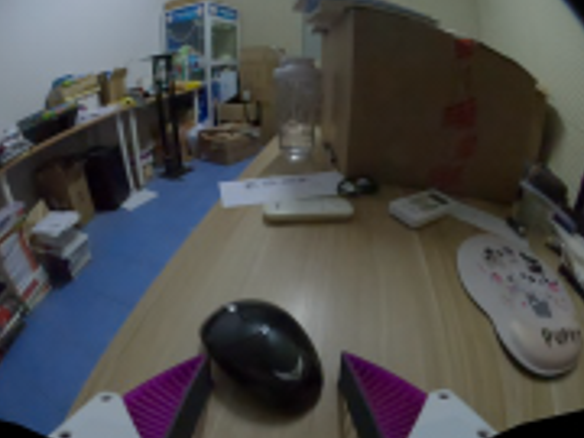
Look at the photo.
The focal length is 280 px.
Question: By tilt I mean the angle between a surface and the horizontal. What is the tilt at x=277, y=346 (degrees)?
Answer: about 20 deg

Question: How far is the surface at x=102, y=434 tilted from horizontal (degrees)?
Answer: about 34 deg

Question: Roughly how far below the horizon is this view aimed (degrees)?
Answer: about 30 deg

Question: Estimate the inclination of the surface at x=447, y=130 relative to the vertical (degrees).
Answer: about 2 deg

